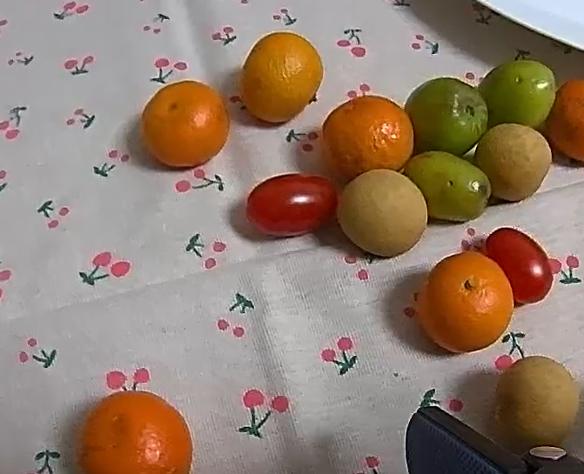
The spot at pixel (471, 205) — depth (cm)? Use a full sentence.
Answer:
The camera sees the spot at pixel (471, 205) at a depth of 21.2cm.
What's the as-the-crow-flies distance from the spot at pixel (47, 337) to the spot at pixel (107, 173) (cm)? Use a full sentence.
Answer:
distance from the spot at pixel (47, 337) to the spot at pixel (107, 173) is roughly 7.0cm
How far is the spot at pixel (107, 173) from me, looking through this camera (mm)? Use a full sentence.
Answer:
Looking through the camera, the spot at pixel (107, 173) is about 241mm away.
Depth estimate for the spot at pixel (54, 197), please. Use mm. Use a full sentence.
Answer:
In this image, the depth of the spot at pixel (54, 197) is roughly 235mm.
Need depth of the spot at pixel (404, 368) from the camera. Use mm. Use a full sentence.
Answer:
In this image, the depth of the spot at pixel (404, 368) is roughly 196mm.
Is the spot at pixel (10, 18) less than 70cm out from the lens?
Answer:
yes
